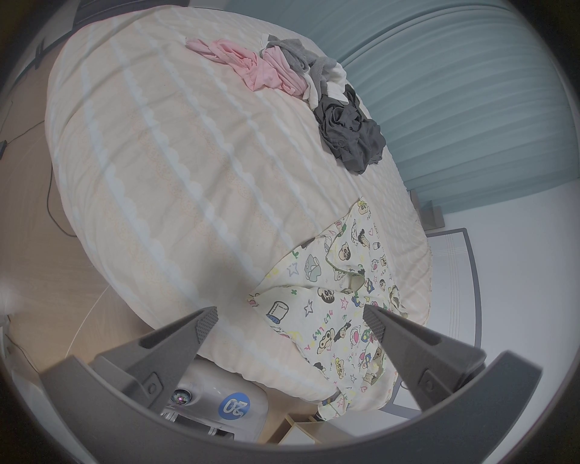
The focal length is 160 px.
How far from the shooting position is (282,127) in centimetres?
29.1

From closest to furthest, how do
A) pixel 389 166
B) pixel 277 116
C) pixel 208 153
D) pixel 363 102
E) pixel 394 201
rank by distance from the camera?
pixel 208 153 < pixel 277 116 < pixel 394 201 < pixel 389 166 < pixel 363 102

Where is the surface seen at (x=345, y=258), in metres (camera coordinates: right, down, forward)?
(0.124, 0.060, 0.335)

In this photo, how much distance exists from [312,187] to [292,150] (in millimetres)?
86

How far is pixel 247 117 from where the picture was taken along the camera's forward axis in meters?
0.239

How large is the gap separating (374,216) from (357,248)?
180mm

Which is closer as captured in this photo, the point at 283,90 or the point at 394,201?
the point at 283,90

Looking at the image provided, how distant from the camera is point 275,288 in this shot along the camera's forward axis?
0.655ft

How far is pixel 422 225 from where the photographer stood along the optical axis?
1.265m

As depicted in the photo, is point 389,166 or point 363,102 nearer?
point 389,166

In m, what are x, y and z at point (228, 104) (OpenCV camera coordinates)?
(-0.107, -0.225, 0.218)

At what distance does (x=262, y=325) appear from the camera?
7.69 inches

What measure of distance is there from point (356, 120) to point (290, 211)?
438 millimetres

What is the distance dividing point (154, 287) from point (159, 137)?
0.602ft

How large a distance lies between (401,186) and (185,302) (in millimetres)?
1289

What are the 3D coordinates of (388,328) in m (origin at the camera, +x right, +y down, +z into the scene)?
(0.049, 0.049, 0.062)

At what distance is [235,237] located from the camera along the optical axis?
0.642 feet

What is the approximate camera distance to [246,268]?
197mm

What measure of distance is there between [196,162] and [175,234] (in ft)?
0.317

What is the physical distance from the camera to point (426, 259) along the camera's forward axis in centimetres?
72.1

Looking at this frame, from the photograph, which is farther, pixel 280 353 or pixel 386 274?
pixel 386 274

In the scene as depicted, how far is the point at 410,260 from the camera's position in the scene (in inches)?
26.57

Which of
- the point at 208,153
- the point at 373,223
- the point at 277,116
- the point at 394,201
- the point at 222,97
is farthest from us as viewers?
the point at 394,201
